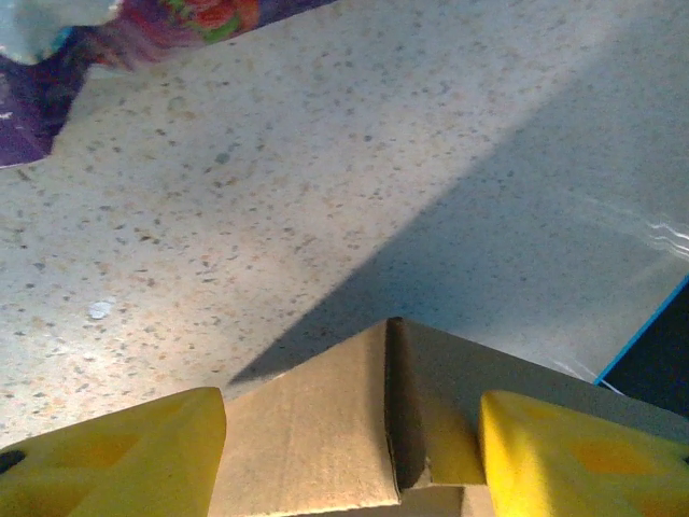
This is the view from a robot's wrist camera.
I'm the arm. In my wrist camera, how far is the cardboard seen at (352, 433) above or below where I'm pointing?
Down 1.4 cm.
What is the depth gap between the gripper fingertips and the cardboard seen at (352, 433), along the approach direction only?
0.6 cm.
